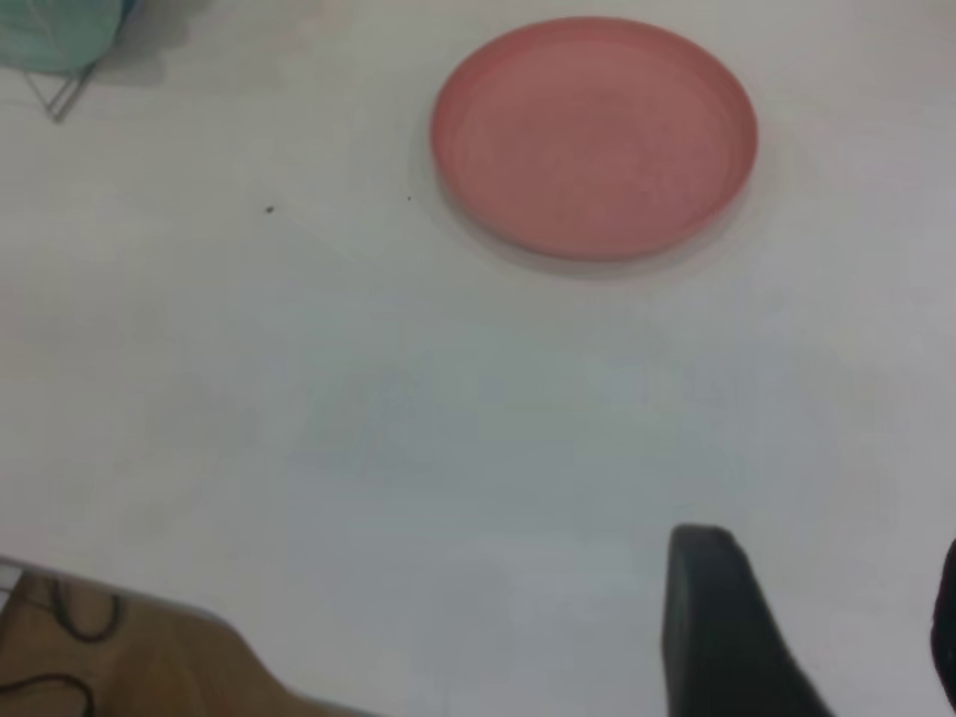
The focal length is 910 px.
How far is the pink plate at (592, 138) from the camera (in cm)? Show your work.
Physical span ≈ 20.0 cm
Edges: (432, 138), (756, 138)
Apparent span = 756 - 432 = 324 px
Depth = focal length * physical span / apparent span = 910 * 20.0 / 324 = 56.2 cm
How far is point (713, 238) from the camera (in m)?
0.542
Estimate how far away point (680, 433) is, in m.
0.475
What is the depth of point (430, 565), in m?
0.444
